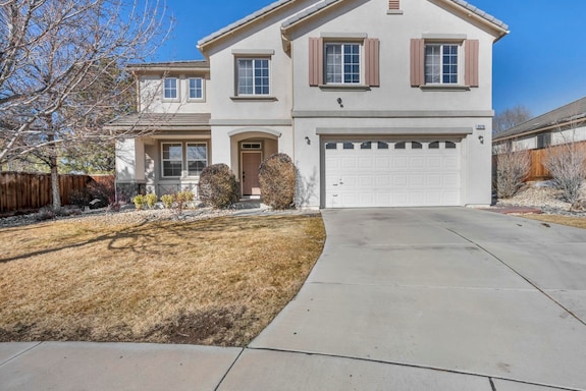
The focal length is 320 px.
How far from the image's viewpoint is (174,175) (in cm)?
1517

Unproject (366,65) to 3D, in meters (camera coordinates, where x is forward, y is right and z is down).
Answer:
(11.28, 2.61, -4.62)

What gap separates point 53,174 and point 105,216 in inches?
170

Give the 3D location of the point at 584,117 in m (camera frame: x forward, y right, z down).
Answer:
(17.05, 15.90, -4.26)

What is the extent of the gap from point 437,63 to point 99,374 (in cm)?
1289

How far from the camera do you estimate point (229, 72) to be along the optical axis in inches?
499

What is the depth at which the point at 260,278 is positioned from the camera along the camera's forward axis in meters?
4.57

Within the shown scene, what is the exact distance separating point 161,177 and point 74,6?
33.6 ft

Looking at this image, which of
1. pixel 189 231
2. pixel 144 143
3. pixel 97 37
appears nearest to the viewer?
pixel 97 37

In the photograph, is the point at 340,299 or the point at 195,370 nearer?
the point at 195,370

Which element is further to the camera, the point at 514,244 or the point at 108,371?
the point at 514,244

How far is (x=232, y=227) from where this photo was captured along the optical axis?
8.24m

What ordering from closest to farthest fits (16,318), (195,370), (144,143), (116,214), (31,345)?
(195,370) → (31,345) → (16,318) → (116,214) → (144,143)

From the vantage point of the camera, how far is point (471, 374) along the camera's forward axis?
243 centimetres

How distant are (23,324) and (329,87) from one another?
1027 cm

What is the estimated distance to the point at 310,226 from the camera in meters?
8.12

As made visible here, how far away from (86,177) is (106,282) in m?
13.9

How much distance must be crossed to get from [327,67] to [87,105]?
8088 millimetres

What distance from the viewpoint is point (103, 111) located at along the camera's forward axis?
6226 mm

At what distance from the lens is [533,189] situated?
14.2 metres

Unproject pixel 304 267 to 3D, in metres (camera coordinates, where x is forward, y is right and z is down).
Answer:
(5.01, 0.18, 1.12)

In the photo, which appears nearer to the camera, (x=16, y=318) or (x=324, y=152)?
(x=16, y=318)

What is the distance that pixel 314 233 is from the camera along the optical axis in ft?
23.8
